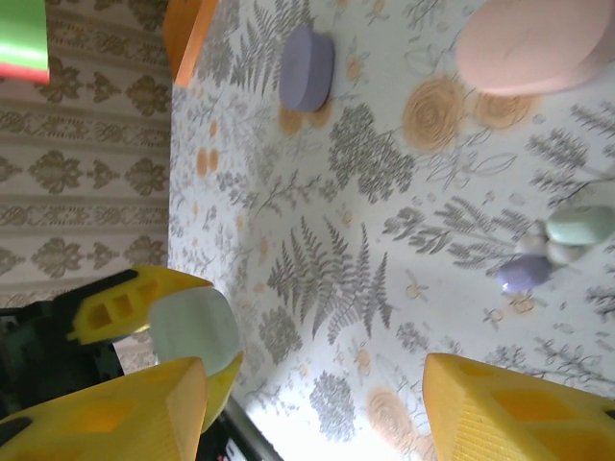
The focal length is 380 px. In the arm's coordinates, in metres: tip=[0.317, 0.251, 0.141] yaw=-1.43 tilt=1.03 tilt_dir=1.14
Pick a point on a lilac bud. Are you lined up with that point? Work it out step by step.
Lilac bud: pixel (524, 274)
Spot straight below the gripper: (543, 311)
Gap right in the picture ≈ -0.002 m
Gap up in the picture ≈ 0.017 m
Picture right, in the arm's axes = (cos(yaw), sin(yaw)) = (cos(-1.43), sin(-1.43)) = (0.140, -0.990)
Picture up, in the arm's axes = (-sin(yaw), cos(yaw)) = (0.990, 0.140)
Move = gap right · picture right + gap up · picture up = -0.002 · (0.140, -0.990) + 0.017 · (0.990, 0.140) = (0.017, 0.004) m
Target = tip + move = (0.317, 0.251) + (0.017, 0.004) = (0.334, 0.255) m
Distance to move = √(0.017² + 0.004²) = 0.017 m
Lined up (within 0.02 m)? 0.017 < 0.02, so yes
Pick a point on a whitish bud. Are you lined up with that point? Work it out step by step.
Whitish bud: pixel (553, 252)
Spot straight below the gripper: (543, 311)
Gap right in the picture ≈ 0.009 m
Gap up in the picture ≈ 0.027 m
Picture right, in the arm's axes = (cos(yaw), sin(yaw)) = (cos(-1.43), sin(-1.43)) = (0.140, -0.990)
Picture up, in the arm's axes = (-sin(yaw), cos(yaw)) = (0.990, 0.140)
Move = gap right · picture right + gap up · picture up = 0.009 · (0.140, -0.990) + 0.027 · (0.990, 0.140) = (0.028, -0.005) m
Target = tip + move = (0.317, 0.251) + (0.028, -0.005) = (0.345, 0.246) m
Distance to move = √(0.028² + (-0.005)²) = 0.028 m
Lined up (within 0.02 m)? 0.028 ≥ 0.02, so no
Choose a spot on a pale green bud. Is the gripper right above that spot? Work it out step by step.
Pale green bud: pixel (579, 228)
Spot straight below the gripper: (543, 311)
Gap right in the picture ≈ 0.020 m
Gap up in the picture ≈ 0.037 m
Picture right, in the arm's axes = (cos(yaw), sin(yaw)) = (cos(-1.43), sin(-1.43)) = (0.140, -0.990)
Picture up, in the arm's axes = (-sin(yaw), cos(yaw)) = (0.990, 0.140)
Move = gap right · picture right + gap up · picture up = 0.020 · (0.140, -0.990) + 0.037 · (0.990, 0.140) = (0.039, -0.015) m
Target = tip + move = (0.317, 0.251) + (0.039, -0.015) = (0.356, 0.236) m
Distance to move = √(0.039² + (-0.015)²) = 0.042 m
Lined up (within 0.02 m)? 0.042 ≥ 0.02, so no
